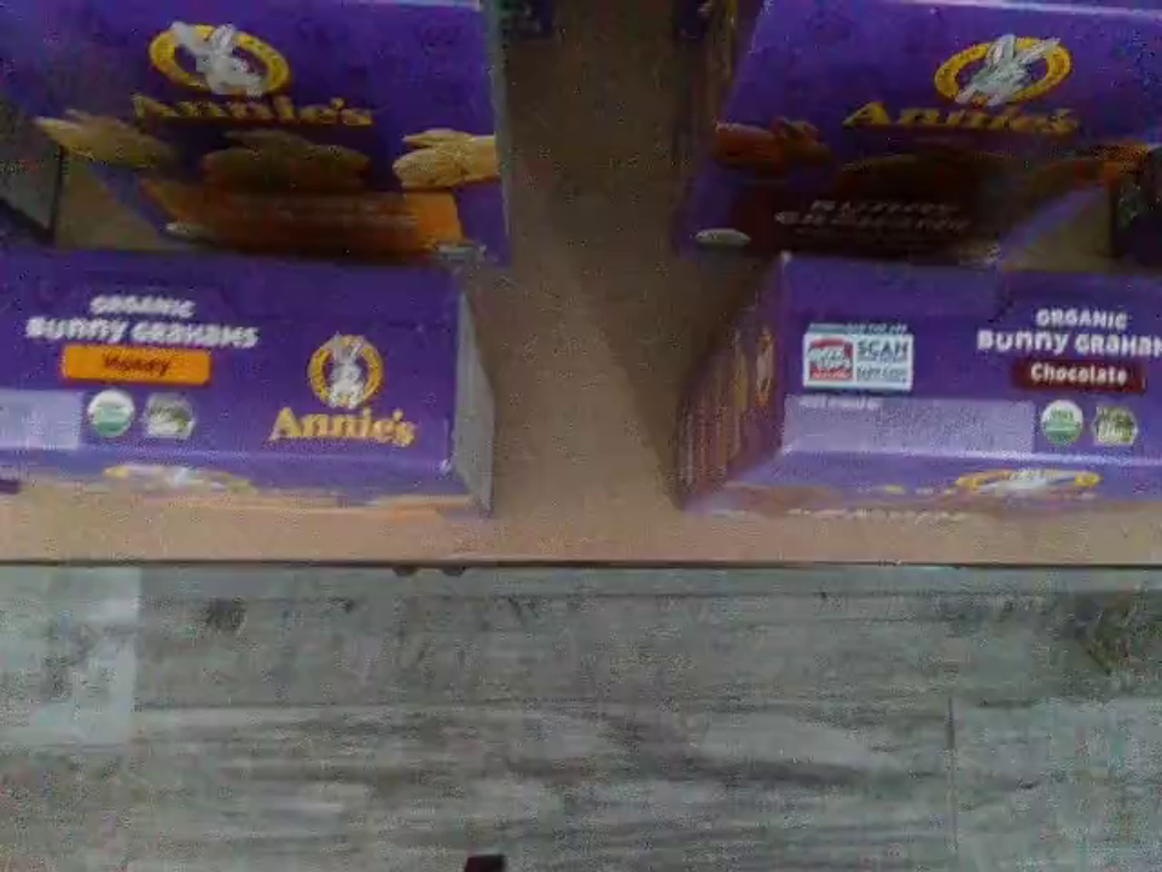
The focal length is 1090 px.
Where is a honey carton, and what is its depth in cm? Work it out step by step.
Pixel: (236, 364)
Opposite edges: (223, 470), (236, 256)
Span in the image = √((236 - 223)² + (470 - 256)²) = 214 px
True span ≈ 4.8 cm
Depth = focal length × true span / span in the image = 1090 × 4.8 / 214 = 24.4 cm
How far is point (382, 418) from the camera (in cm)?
24.4
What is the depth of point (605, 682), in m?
0.51
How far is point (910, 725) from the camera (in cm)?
50.9
